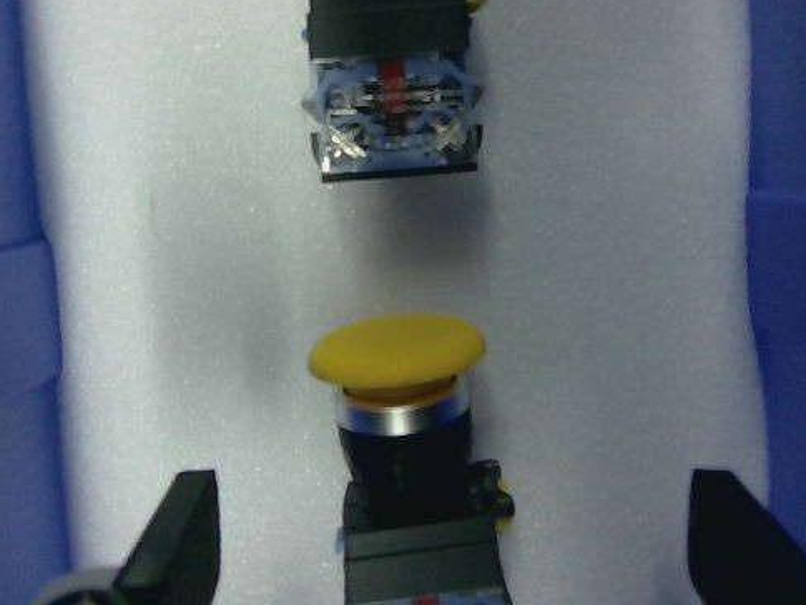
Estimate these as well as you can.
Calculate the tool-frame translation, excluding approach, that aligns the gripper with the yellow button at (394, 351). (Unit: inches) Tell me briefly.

You'd move 0.6 inches to the left and 1.0 inches up.

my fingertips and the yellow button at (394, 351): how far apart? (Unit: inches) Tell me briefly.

My estimate: 1.2 inches.

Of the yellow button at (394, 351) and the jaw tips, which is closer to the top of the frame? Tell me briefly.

The yellow button at (394, 351) is closer to the top edge than the jaw tips.

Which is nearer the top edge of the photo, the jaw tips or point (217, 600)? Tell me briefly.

The jaw tips are nearer the top of the photo than point (217, 600).

